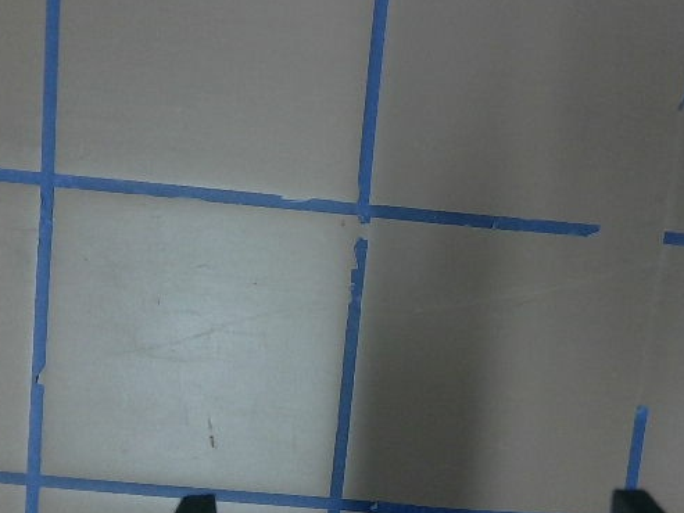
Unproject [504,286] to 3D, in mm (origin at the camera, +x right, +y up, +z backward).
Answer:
(127, -23, -501)

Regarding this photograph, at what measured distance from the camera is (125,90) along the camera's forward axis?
0.487m

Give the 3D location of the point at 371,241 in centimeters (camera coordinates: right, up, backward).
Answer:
(2.3, 1.1, -49.8)

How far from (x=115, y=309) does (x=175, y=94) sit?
17.0 centimetres

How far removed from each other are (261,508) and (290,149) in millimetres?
287

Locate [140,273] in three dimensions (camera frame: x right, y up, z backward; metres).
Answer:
(-0.154, -0.013, -0.499)

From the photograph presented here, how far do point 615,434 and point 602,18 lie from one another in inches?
12.82

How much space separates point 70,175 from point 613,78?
0.418 meters

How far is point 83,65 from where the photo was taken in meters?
0.485

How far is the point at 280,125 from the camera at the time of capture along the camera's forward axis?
489 mm

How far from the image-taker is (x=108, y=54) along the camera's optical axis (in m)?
0.484

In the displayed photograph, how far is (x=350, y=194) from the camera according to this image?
0.494 metres

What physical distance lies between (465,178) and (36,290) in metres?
0.340

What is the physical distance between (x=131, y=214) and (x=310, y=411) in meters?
0.206

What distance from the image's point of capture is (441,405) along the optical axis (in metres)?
0.509

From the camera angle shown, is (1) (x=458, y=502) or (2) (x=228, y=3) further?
(1) (x=458, y=502)

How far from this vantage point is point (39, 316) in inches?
19.75

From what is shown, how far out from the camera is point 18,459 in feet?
1.679

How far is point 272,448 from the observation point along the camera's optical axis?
0.512 meters
